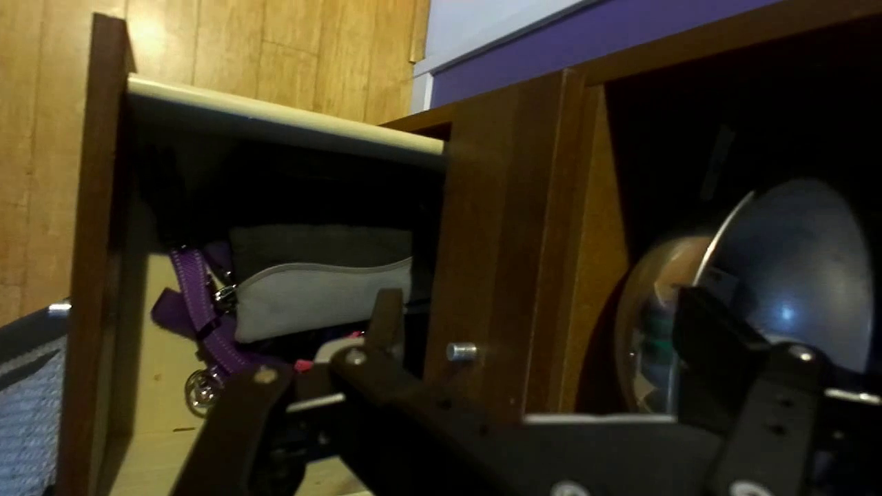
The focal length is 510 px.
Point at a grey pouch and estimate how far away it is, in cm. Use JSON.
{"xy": [301, 297], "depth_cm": 44.7}
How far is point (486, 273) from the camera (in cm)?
32.8
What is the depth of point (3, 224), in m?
1.014
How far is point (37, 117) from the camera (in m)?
1.018
